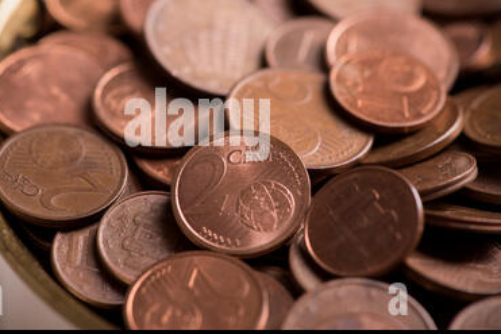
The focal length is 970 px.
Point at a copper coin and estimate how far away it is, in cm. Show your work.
Pixel: (354, 308)
Edges: (292, 307), (428, 314)
Size in the image = √((428 − 292)² + (314 − 307)²) = 136 px
Real size ≈ 1.8 cm
Depth = focal length × real size / size in the image = 970 × 1.8 / 136 = 12.8 cm
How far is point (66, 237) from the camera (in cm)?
14.3
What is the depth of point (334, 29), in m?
0.17
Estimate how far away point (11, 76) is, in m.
0.16
